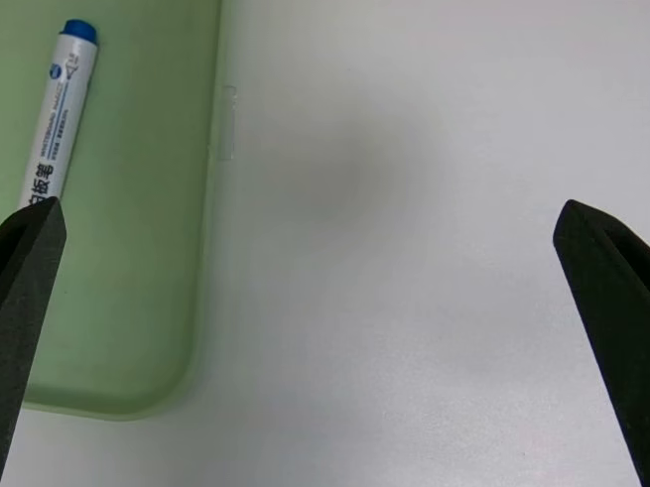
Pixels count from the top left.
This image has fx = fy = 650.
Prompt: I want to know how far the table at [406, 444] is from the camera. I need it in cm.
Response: The depth is 26.0cm.

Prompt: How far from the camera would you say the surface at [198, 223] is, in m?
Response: Close to 0.264m.

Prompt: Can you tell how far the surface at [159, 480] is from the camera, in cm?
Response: Estimated at 26.4cm.

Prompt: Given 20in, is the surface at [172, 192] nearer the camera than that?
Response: yes

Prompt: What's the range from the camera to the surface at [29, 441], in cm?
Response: Depth: 26.7cm.

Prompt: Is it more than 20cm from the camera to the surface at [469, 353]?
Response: yes

